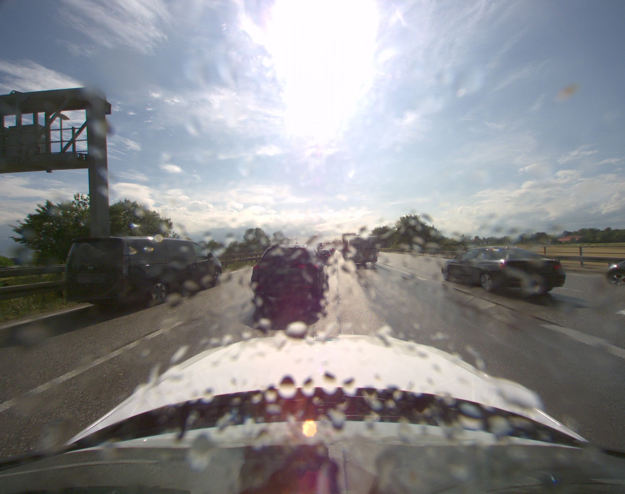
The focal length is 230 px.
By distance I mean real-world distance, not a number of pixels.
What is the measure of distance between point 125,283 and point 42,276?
4642 millimetres

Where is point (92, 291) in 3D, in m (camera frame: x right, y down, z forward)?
(-5.20, 1.04, 5.42)

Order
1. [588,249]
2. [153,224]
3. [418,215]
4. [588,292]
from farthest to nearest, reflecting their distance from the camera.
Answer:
[418,215]
[153,224]
[588,249]
[588,292]

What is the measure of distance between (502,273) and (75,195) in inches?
1892

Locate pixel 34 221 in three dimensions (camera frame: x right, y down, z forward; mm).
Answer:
(-31746, -2735, 26312)

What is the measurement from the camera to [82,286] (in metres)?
5.48

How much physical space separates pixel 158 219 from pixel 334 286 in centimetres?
4101

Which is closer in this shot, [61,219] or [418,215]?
[61,219]

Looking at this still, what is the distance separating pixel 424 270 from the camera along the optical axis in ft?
45.8

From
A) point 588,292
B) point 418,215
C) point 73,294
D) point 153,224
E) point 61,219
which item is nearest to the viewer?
point 73,294

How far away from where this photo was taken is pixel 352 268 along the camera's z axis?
18048mm

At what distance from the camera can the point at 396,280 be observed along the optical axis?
10356 mm

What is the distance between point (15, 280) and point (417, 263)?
21485 mm

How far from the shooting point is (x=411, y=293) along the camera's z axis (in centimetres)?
736

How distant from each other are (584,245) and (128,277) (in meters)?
21.9

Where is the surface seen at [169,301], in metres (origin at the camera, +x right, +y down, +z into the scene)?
(-4.42, 1.67, 7.01)

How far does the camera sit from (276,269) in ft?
19.0

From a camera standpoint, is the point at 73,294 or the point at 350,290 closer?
the point at 73,294

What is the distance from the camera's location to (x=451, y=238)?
47740 mm

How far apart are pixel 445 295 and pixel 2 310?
38.4 ft

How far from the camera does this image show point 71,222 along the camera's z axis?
31272 mm

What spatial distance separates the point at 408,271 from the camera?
13969mm

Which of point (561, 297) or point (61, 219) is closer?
point (561, 297)
